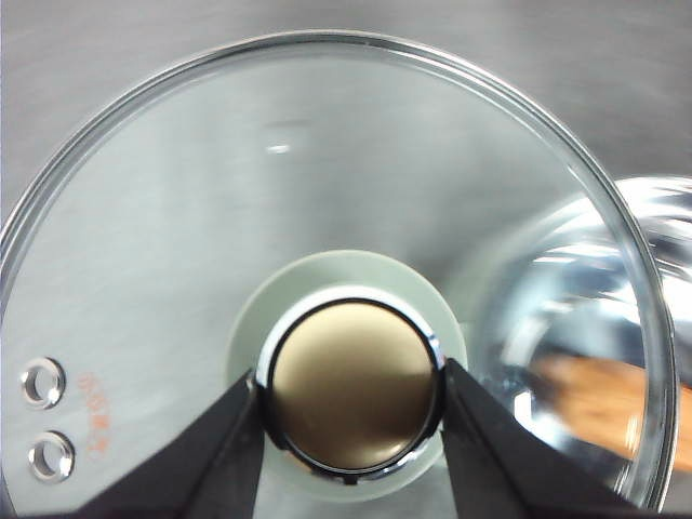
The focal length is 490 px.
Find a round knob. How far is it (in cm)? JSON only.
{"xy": [353, 388], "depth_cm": 9.3}
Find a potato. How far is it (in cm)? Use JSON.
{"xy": [606, 399], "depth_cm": 30.6}
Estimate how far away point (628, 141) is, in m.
0.403
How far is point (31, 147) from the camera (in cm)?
40.1
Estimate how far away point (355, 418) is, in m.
0.092
